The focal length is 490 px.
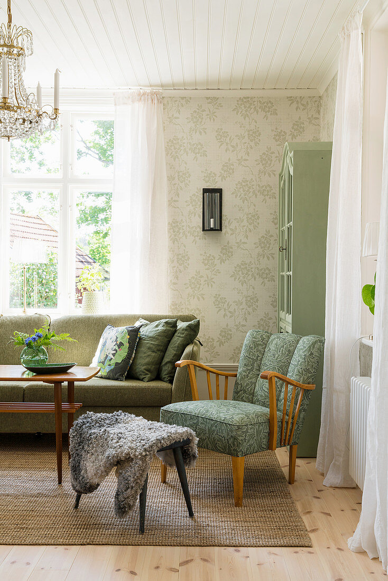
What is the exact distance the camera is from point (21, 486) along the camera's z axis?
275 cm

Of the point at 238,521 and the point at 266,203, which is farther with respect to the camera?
the point at 266,203

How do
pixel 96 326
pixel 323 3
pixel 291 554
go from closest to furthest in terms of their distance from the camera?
pixel 291 554 < pixel 323 3 < pixel 96 326

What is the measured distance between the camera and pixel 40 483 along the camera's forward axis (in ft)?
9.16

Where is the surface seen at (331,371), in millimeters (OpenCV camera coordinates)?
(821, 486, 2949)

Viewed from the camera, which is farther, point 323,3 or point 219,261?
point 219,261

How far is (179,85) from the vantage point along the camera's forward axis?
418 centimetres

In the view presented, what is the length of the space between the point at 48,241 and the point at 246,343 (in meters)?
2.16

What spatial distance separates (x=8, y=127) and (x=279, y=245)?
7.34 ft

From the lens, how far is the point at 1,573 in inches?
75.5

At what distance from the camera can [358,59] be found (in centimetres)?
280

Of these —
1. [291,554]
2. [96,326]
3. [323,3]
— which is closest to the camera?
[291,554]

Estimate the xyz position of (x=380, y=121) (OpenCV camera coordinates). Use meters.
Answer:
(1.09, -0.99, 2.87)

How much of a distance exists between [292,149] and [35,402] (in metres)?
2.48

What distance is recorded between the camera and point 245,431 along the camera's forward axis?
2.52 meters

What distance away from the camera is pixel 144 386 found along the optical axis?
3.40 meters

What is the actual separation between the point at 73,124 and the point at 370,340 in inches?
127

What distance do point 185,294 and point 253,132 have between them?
1531 millimetres

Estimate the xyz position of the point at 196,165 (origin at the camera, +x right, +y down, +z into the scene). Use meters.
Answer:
(0.02, -1.09, 4.30)

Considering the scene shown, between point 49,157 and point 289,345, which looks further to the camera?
point 49,157

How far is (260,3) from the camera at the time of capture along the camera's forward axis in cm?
290

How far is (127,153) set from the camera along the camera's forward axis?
4266 mm

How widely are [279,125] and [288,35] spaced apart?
40.5 inches
